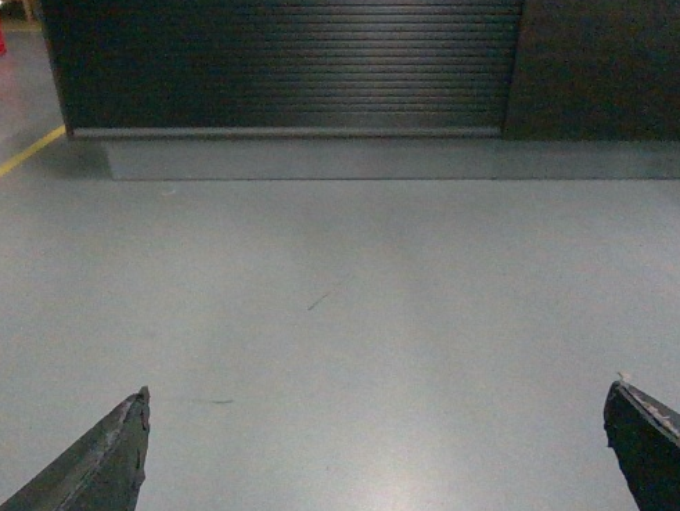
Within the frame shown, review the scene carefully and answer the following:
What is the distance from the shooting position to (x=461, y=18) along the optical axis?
5.211 feet

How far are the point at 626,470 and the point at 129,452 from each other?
3.16 inches

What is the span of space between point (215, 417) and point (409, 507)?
1.099 ft

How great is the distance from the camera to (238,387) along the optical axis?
0.934 meters

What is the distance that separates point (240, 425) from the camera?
0.862 metres

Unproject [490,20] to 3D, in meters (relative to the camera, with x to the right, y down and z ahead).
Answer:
(0.415, -0.647, 1.572)

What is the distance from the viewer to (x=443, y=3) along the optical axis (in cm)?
157.9

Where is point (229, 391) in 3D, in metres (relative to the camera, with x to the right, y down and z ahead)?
(-0.187, 0.231, 0.931)

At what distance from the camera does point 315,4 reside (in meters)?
1.569

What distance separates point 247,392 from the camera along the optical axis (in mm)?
923

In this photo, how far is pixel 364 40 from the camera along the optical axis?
1.620 m

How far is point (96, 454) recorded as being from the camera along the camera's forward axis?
0.079 m

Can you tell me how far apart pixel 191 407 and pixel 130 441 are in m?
0.869

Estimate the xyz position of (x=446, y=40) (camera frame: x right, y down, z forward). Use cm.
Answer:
(30.1, -60.6, 160.9)

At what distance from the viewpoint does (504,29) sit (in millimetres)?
1571
